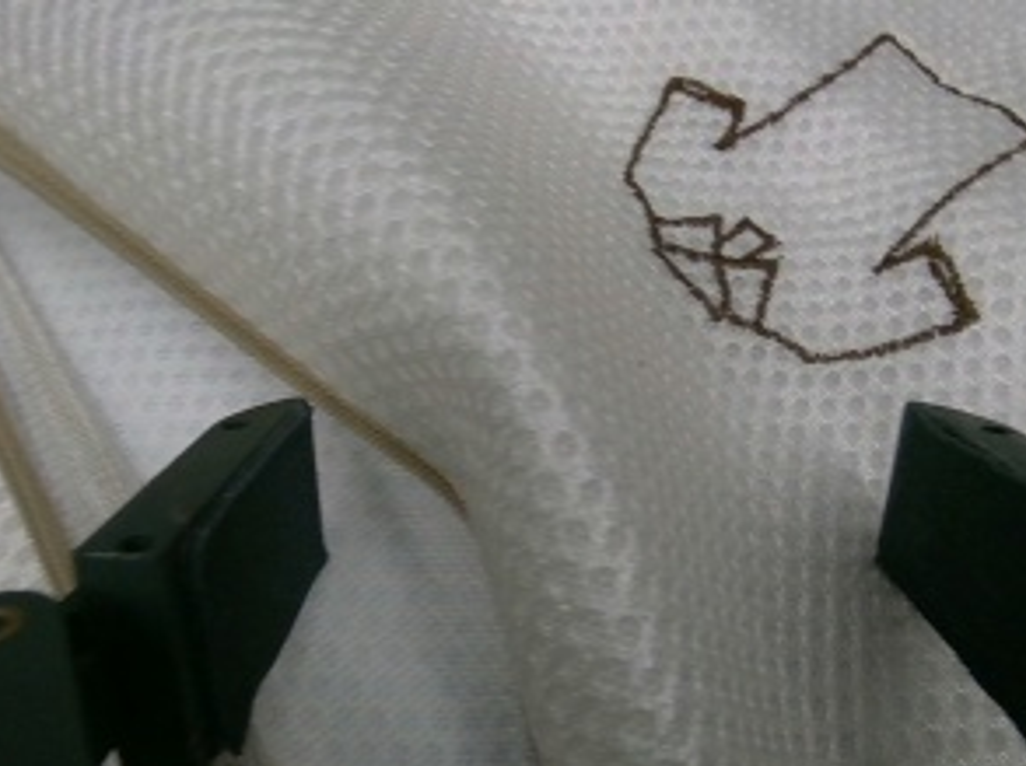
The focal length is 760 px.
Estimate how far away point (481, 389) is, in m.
0.087
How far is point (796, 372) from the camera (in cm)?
9.8
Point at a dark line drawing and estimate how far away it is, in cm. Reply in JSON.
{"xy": [908, 250], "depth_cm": 12.1}
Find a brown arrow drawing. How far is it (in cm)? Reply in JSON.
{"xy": [779, 194], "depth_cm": 12.7}
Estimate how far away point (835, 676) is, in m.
0.085
